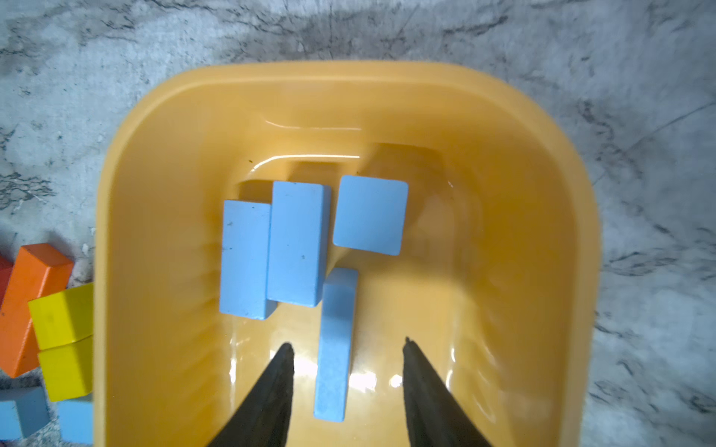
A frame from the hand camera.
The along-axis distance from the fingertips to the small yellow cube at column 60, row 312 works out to 0.047 m.
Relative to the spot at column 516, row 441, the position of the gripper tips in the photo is higher.
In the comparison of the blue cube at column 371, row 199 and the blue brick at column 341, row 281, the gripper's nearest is the blue brick.
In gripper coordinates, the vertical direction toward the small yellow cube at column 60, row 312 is down.
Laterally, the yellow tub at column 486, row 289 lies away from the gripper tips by 0.064 m to the right.
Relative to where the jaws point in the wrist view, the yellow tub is 0.007 m up.
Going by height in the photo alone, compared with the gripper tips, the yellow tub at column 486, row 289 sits higher.
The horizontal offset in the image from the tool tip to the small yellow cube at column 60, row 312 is 0.175 m to the left.
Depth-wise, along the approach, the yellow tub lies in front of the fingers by 0.029 m.
